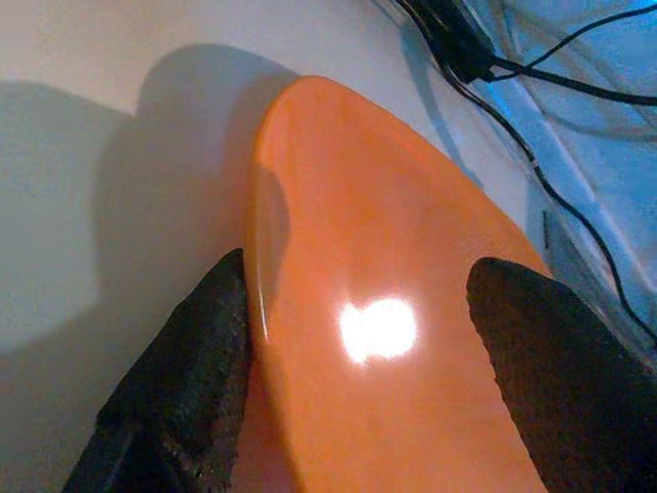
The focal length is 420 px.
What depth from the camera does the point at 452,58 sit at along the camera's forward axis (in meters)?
0.374

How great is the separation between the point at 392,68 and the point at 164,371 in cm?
26.6

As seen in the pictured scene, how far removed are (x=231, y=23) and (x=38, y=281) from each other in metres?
0.124

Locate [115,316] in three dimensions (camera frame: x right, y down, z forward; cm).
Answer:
(-4.6, 1.5, 8.8)

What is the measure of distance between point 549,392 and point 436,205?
145 millimetres

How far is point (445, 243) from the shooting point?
0.203 metres

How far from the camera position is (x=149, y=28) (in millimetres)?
127

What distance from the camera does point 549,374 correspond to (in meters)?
0.071

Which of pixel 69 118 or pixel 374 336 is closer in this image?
pixel 69 118

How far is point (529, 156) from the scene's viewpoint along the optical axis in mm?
429

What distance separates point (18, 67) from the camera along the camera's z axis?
0.095 meters

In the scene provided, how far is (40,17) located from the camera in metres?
0.103

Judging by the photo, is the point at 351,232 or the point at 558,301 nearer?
the point at 558,301

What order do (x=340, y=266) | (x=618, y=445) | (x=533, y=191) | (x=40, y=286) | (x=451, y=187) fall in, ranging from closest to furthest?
(x=618, y=445) < (x=40, y=286) < (x=340, y=266) < (x=451, y=187) < (x=533, y=191)

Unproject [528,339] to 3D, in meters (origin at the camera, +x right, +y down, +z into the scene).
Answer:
(0.037, 0.017, 0.078)

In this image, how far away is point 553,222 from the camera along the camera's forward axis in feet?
1.331

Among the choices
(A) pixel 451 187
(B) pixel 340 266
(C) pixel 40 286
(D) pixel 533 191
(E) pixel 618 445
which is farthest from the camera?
(D) pixel 533 191

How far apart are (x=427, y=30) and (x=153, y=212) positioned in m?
0.329

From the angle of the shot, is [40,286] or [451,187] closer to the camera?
[40,286]

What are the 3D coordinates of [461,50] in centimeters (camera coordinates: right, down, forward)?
(11.6, -17.9, 37.2)

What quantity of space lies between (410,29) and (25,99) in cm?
31.0

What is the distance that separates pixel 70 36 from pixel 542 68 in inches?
16.77

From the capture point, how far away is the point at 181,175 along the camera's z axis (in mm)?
115
